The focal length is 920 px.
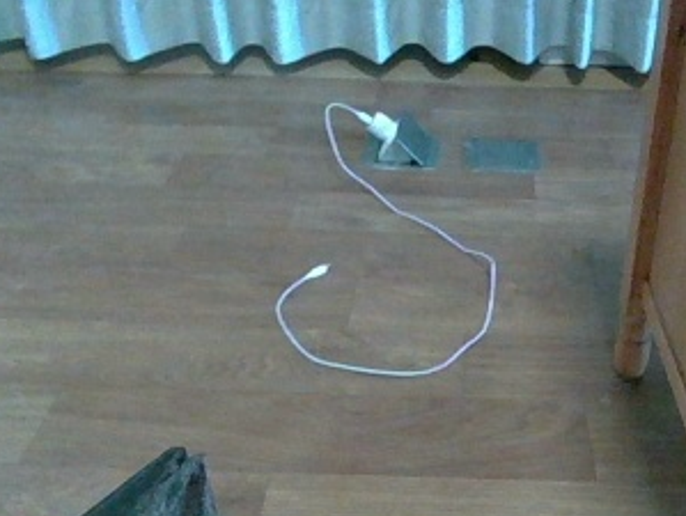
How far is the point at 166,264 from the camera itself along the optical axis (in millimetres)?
1250

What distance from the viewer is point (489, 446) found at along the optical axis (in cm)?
89.6

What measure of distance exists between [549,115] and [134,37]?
0.830 metres

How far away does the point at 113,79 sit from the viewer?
6.266ft

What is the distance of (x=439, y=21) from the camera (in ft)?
5.974

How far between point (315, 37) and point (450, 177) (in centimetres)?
58.0

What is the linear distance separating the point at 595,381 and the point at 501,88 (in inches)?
36.19

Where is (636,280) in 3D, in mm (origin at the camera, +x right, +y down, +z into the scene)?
(299, 23, 904)

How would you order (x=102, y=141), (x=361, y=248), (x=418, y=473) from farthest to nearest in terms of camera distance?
(x=102, y=141), (x=361, y=248), (x=418, y=473)

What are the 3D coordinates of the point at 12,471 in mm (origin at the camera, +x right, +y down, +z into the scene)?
(-313, 206, 925)

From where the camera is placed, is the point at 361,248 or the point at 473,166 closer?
the point at 361,248

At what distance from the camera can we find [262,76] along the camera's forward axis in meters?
1.889

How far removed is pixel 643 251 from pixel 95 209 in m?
0.841

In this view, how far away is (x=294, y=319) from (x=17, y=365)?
0.309m

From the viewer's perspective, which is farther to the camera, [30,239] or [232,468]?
[30,239]

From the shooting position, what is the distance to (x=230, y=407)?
98.4 centimetres

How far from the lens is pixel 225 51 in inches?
74.19

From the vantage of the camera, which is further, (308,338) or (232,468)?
(308,338)

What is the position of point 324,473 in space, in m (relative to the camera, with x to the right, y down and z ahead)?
(-0.016, 0.208, 0.885)

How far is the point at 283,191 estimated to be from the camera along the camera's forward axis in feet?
4.684

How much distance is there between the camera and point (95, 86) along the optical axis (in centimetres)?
187.4

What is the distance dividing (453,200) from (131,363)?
544 millimetres

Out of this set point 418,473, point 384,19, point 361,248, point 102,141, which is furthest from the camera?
point 384,19
